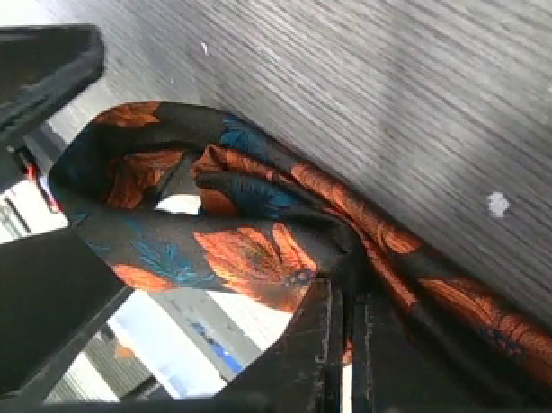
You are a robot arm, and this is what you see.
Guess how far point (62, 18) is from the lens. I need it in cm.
Approximately 24.1 centimetres.
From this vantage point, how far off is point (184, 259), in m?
About 0.162 metres from the camera.
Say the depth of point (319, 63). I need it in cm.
Maybe 12.0 centimetres.
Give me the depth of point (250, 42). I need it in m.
About 0.136 metres.
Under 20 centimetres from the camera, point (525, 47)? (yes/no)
Yes.
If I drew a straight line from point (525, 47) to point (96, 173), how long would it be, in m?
Approximately 0.124 metres.
